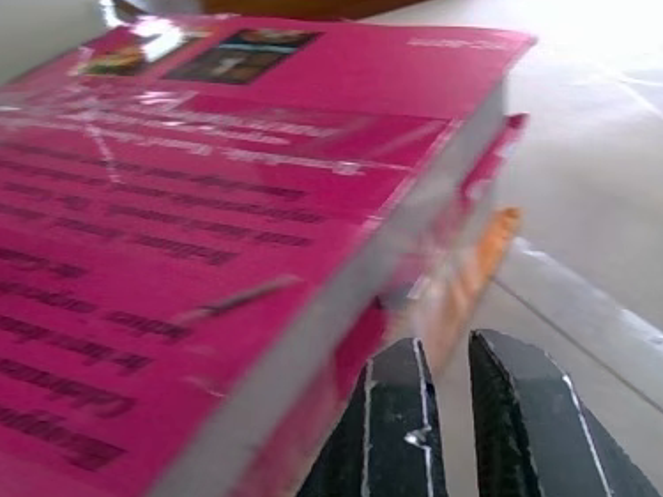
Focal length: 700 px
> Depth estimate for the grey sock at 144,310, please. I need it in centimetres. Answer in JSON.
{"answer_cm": null}
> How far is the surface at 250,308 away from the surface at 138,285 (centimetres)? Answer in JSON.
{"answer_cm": 2.2}
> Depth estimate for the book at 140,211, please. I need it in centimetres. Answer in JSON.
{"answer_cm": 13.8}
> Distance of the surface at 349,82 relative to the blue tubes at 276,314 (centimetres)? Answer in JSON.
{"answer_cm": null}
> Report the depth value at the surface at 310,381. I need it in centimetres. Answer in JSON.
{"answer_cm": 11.5}
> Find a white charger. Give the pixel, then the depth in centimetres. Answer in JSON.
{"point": null, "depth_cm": null}
